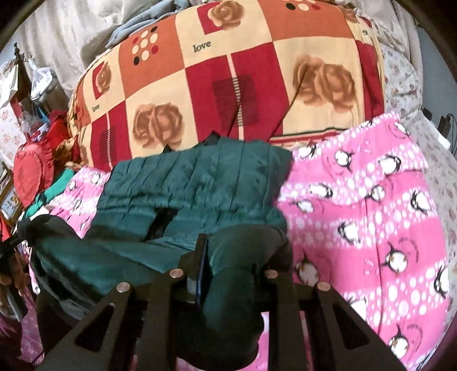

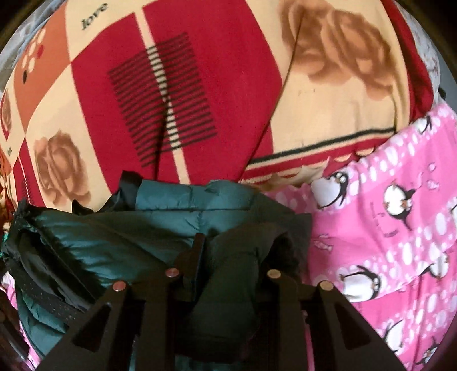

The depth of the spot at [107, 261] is five inches.
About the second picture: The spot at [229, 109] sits seven inches from the camera.
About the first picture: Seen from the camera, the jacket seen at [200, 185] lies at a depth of twelve inches.
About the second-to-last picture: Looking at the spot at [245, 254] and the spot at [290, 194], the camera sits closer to the spot at [245, 254].
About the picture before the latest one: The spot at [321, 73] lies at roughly thirteen inches from the camera.
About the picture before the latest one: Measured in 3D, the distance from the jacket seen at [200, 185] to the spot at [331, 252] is ten inches.
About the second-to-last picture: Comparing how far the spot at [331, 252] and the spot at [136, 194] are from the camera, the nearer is the spot at [331, 252].
